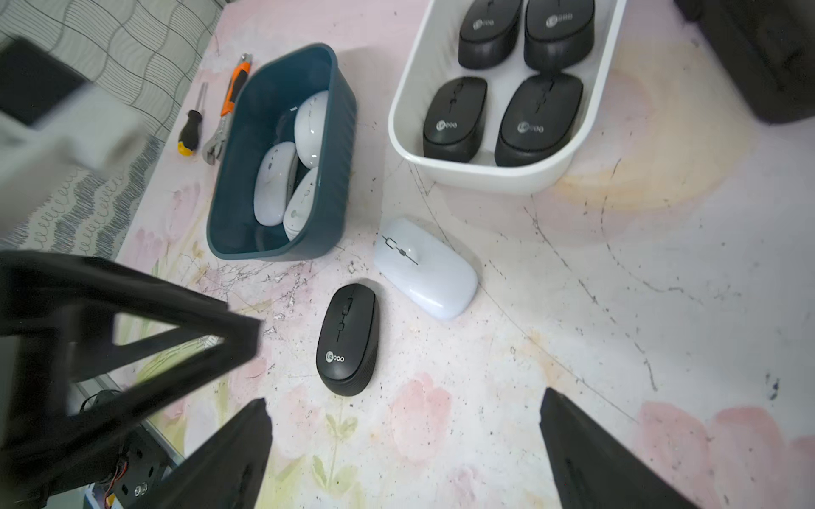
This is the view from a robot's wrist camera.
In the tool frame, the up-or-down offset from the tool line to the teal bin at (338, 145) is 4.2 centimeters up.
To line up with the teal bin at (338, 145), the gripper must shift left.
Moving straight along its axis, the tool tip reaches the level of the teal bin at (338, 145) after 27.1 centimeters.
